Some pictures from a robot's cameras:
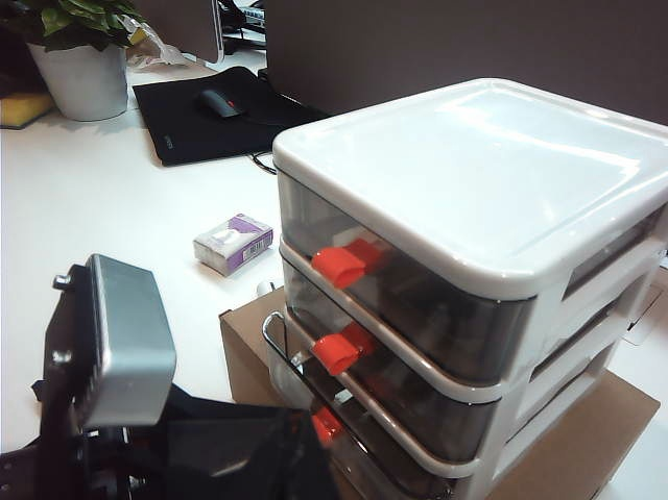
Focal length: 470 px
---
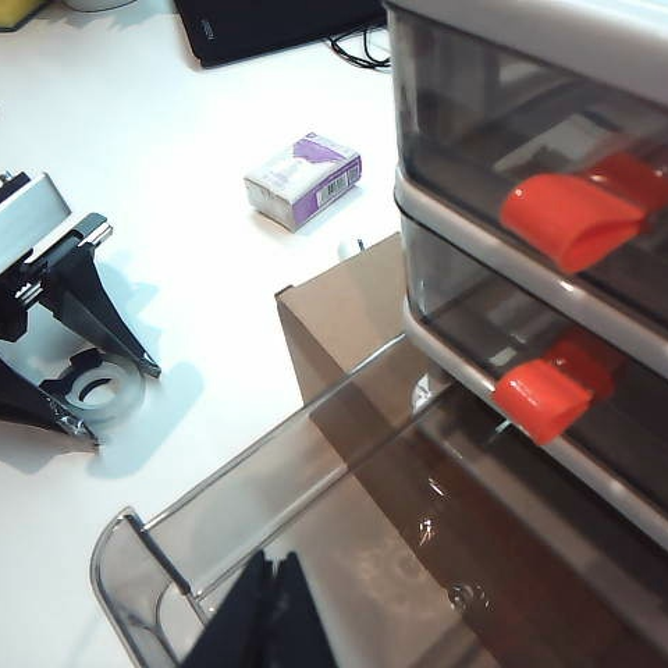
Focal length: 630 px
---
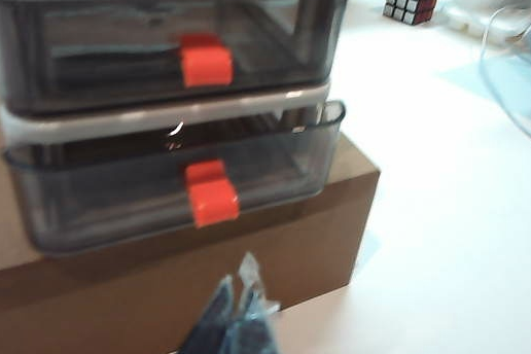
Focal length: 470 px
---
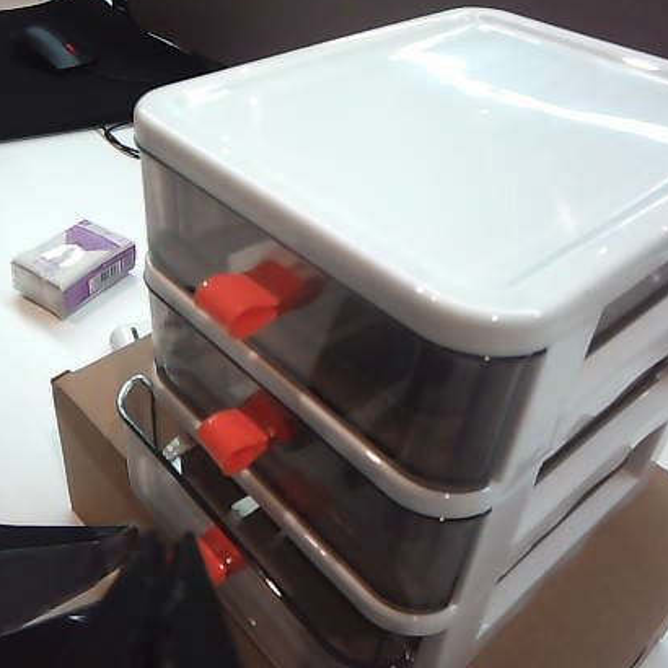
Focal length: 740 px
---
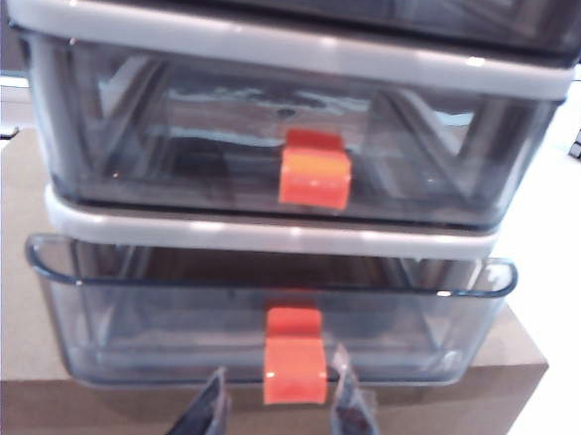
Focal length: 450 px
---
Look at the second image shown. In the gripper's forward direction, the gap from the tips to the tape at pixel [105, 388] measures 24 centimetres.
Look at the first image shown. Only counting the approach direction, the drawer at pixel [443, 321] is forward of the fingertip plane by 7 centimetres.
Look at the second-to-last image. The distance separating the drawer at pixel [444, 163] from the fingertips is 13 centimetres.
